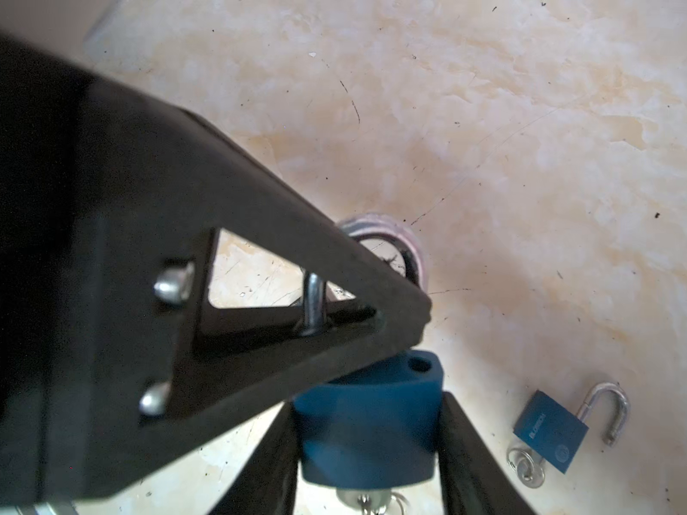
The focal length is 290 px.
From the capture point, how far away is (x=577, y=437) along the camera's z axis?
18.7 cm

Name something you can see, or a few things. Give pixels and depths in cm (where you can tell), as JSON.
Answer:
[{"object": "key", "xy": [364, 501]}, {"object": "held blue padlock", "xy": [372, 432], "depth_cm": 8.1}]

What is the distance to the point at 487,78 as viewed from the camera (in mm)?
258

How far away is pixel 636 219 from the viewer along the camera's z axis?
0.219 meters

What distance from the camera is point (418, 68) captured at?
0.879 feet

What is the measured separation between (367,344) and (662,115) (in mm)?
346

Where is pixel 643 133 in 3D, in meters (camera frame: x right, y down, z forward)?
(0.263, -0.102, 0.232)

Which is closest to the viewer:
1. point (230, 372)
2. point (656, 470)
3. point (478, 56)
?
point (230, 372)

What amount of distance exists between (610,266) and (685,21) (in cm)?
24.6

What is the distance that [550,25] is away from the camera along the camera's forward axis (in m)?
0.261

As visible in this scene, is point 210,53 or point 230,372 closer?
point 230,372

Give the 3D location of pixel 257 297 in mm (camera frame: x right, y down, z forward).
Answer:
(-70, 31, 244)

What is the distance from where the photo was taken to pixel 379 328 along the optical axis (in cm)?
7.7

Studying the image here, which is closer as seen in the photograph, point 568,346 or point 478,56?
point 568,346

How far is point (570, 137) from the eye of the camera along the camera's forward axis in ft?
0.782

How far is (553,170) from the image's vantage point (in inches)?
9.25

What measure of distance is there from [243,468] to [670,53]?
1.415 feet

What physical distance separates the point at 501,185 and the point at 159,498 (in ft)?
1.150
